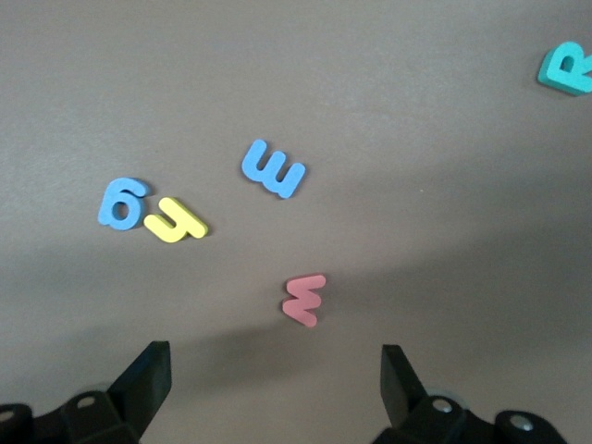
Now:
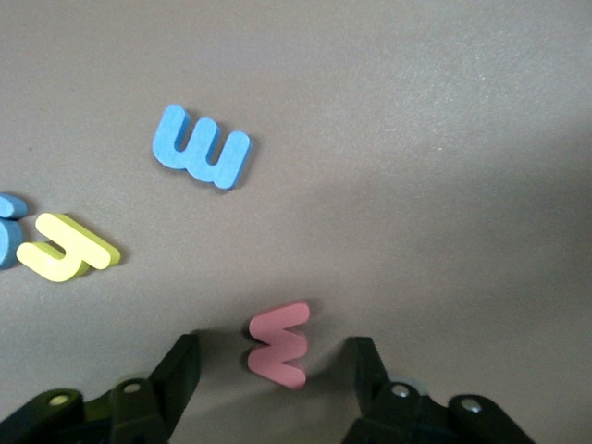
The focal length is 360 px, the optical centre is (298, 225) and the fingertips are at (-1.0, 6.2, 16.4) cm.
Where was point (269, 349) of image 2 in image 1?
[296, 301]
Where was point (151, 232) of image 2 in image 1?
[230, 217]
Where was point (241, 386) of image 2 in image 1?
[275, 320]
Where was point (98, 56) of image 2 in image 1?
[211, 95]
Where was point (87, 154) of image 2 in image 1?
[195, 160]
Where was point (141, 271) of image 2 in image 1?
[220, 241]
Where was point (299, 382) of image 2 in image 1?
[312, 323]
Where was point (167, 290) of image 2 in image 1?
[236, 255]
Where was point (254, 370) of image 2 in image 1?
[286, 312]
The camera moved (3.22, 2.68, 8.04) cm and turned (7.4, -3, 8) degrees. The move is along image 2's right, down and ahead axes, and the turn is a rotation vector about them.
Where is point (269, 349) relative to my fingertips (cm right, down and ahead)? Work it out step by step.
In image 1: (296, 301)
Lens distortion: small
Without the rotation = (296, 301) rotated by (-7.4, 3, -8) degrees = (329, 349)
Shift in x = 329 − 269 = 60 px
Pixels from centre = 329 − 298 = 31 px
Depth = (focal length × move right − pixels from centre × move ahead) ÷ shift = (360 × 3.22 − 31 × 8.04) ÷ 60 = (1159.2 − 249.24) ÷ 60 = 909.96 ÷ 60 = 15.2 cm
Right of the camera = (x − centre x) × depth ÷ focal length = (269 − 298) × 15.2 ÷ 360 = -1.2 cm
Down from the camera = (y − centre y) × depth ÷ focal length = (349 − 225) × 15.2 ÷ 360 = 5.2 cm
Offset = (right, down, depth) − fingertips = (-1.2, 5.2, 15.2) − (-1.0, 6.2, 16.4) = (-0.2, -1.0, -1.2) cm
Between the fingers? maybe
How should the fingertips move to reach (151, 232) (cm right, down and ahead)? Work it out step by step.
In image 1: (230, 217)
Lens distortion: small
Without the rotation = (230, 217) rotated by (-7.4, 3, -8) degrees = (252, 272)
Shift in x = 252 − 151 = 101 px
Pixels from centre = 252 − 298 = -46 px
Depth = (focal length × move right − pixels from centre × move ahead) ÷ shift = (360 × 3.22 − (-46) × 8.04) ÷ 101 = (1159.2 − (-369.84)) ÷ 101 = 1529.04 ÷ 101 = 15.1 cm
Right of the camera = (x − centre x) × depth ÷ focal length = (151 − 298) × 15.1 ÷ 360 = -6.2 cm
Down from the camera = (y − centre y) × depth ÷ focal length = (232 − 225) × 15.1 ÷ 360 = 0.3 cm
Offset = (right, down, depth) − fingertips = (-6.2, 0.3, 15.1) − (-1.0, 6.2, 16.4) = (-5.2, -5.9, -1.3) cm
Between the fingers? no
